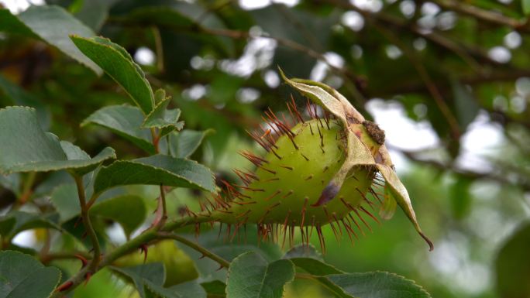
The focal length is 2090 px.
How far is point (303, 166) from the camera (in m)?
0.388
